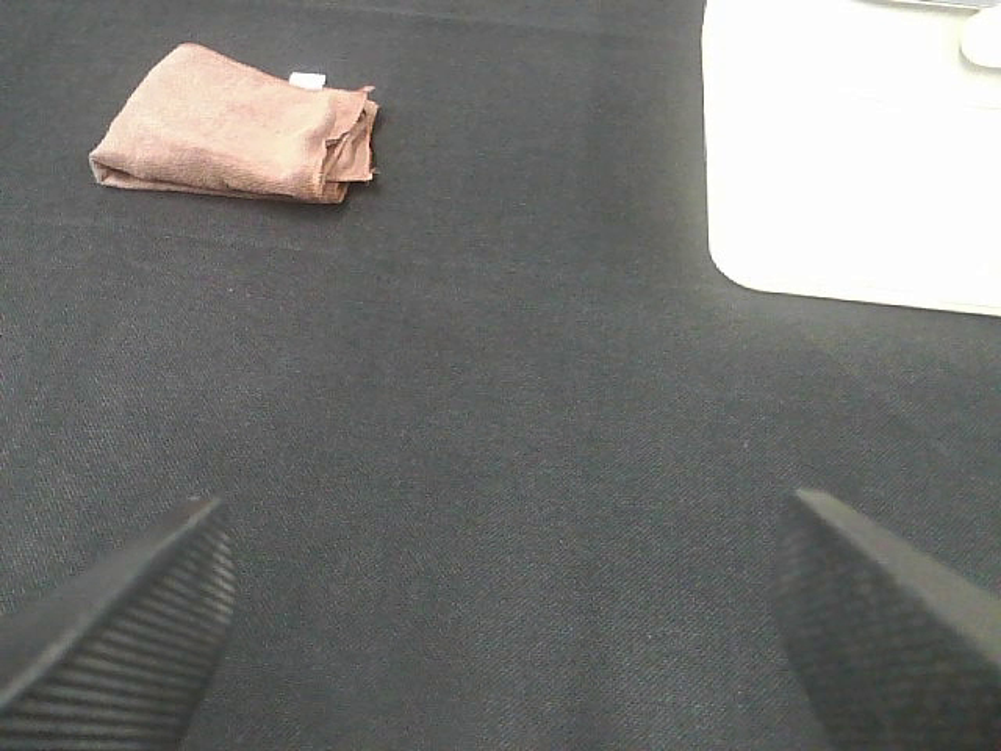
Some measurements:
For my lab report, what is the width of the towel seen at 213,125, in millimetres?
=> 166 mm.
Where along the depth axis is the towel seen at 213,125, counting from the camera, in millimetres?
=> 529 mm.
What's the depth of the small white tag seen at 310,82 in this frame, in millimetres?
=> 607 mm.
